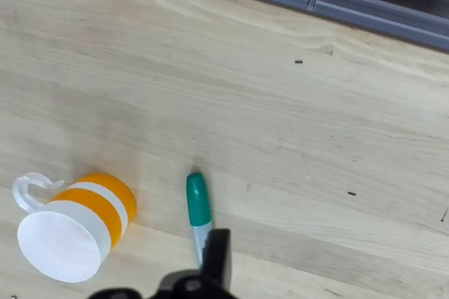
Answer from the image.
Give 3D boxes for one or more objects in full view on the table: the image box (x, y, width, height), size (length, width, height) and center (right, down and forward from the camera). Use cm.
orange and white mug: [12, 172, 124, 110]; [9.3, 7.1, 8.4]; [-13.7, 6.0, 40.0] cm

